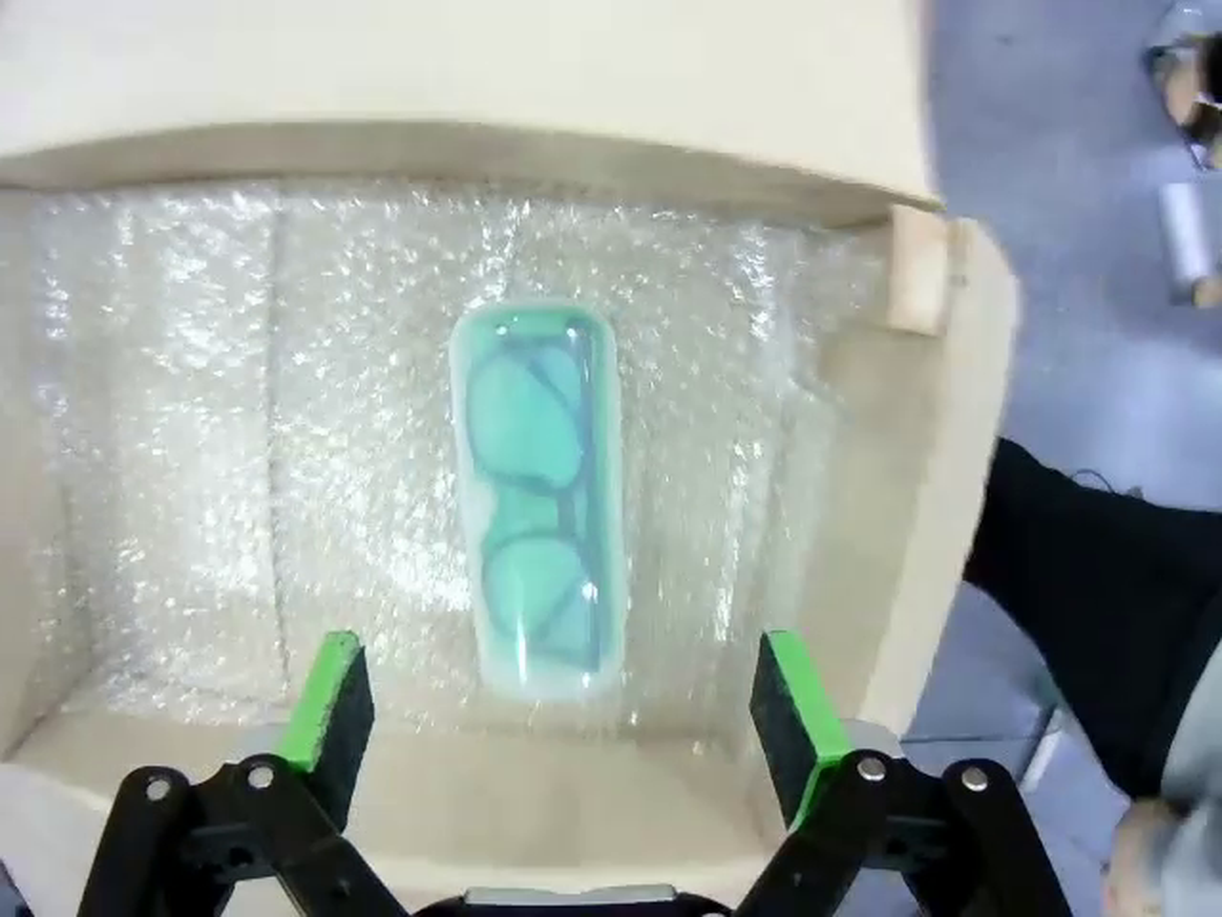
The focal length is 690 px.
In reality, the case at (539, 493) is 6.0 cm wide.
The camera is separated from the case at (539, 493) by 25.9 cm.
